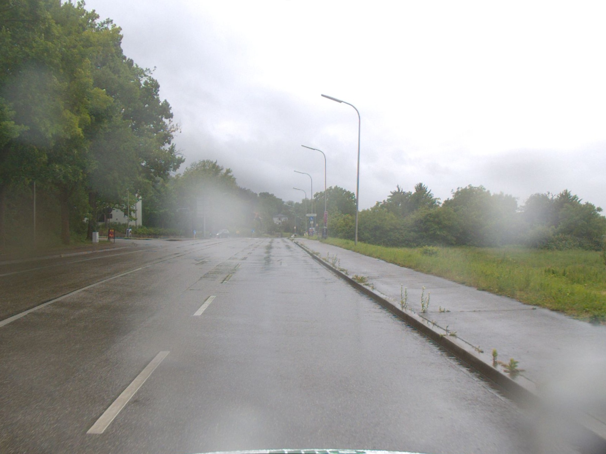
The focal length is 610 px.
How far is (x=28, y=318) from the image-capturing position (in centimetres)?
970

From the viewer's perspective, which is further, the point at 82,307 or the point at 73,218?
the point at 73,218

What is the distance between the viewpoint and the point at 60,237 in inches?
1646

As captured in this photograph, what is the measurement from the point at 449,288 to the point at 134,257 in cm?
1878

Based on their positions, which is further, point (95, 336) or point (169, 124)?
point (169, 124)

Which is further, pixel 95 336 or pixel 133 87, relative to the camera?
pixel 133 87

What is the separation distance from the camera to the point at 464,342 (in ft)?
25.6

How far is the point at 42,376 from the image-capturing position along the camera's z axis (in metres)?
5.97

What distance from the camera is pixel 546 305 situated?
34.5ft

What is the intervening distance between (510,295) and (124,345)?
7670 mm

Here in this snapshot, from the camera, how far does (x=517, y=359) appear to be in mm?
6287

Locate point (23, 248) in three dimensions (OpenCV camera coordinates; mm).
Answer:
(-15881, 1153, 34325)

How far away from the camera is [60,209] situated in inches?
1825

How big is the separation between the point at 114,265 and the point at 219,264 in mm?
4076

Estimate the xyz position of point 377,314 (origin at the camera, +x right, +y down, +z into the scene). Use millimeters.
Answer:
(1302, 1466, 10766)

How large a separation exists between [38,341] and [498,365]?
567cm

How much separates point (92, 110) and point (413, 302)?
18873mm

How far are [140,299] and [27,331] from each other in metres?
4.04

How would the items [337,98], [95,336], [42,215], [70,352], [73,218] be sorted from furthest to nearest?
1. [73,218]
2. [42,215]
3. [337,98]
4. [95,336]
5. [70,352]

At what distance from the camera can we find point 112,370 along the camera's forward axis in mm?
6320

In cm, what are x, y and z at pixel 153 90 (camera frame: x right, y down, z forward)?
(-1338, -1159, 5421)

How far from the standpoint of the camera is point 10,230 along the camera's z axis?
35870 millimetres

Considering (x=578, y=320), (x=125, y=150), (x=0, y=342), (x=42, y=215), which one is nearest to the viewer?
(x=0, y=342)
